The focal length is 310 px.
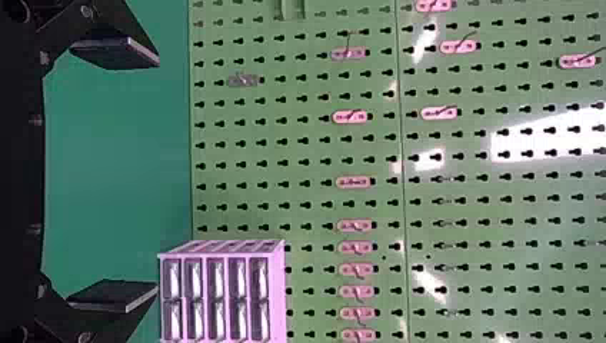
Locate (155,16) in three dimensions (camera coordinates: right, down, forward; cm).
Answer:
(-28.7, -30.6, 59.6)

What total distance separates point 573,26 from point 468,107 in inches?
11.23

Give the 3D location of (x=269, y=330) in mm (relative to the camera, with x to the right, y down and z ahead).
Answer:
(-59, 285, 556)

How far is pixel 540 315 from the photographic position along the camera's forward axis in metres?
0.668

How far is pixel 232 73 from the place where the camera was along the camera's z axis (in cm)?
73.3

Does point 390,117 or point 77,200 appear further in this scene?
point 390,117

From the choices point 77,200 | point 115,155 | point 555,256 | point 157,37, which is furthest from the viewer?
point 555,256

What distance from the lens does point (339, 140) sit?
0.709 m

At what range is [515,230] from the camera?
2.218 feet

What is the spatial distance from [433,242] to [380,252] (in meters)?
0.120

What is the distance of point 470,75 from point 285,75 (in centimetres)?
42.1

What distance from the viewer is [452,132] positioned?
0.690 metres

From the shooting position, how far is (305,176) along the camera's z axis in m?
0.715

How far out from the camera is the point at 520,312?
0.671m

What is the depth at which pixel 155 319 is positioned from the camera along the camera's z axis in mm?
570

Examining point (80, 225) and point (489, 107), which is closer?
point (80, 225)

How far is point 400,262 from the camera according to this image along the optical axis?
2.275ft

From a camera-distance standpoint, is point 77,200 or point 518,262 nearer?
point 77,200

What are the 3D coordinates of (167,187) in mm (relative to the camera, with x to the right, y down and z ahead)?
(-275, 29, 630)

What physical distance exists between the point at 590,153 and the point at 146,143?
3.016ft

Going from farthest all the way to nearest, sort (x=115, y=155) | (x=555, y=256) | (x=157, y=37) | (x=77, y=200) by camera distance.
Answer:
1. (x=555, y=256)
2. (x=157, y=37)
3. (x=115, y=155)
4. (x=77, y=200)

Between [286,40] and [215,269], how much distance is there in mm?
528

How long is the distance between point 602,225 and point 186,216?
91.5cm
